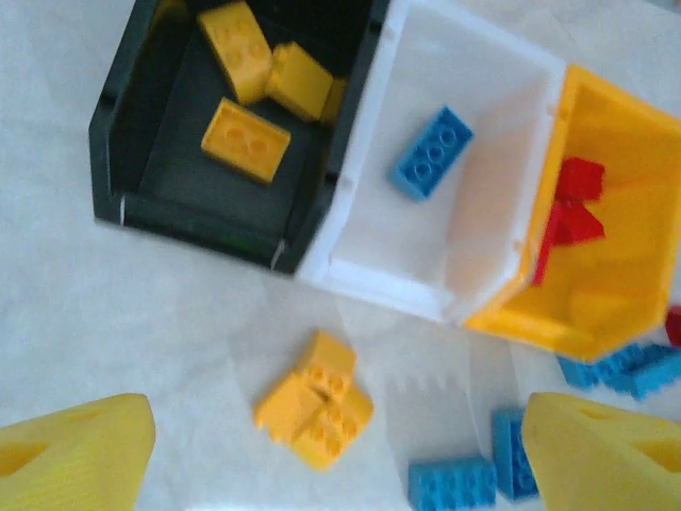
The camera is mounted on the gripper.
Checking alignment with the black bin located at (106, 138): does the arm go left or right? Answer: Left.
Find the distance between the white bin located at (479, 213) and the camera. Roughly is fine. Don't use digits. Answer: Twenty-nine centimetres.
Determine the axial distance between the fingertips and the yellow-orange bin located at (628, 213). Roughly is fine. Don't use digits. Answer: Twenty-three centimetres.
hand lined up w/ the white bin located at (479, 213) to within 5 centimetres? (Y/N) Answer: N.
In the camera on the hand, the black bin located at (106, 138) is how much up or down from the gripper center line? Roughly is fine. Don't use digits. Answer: Up four centimetres.
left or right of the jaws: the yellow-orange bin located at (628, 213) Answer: Right.
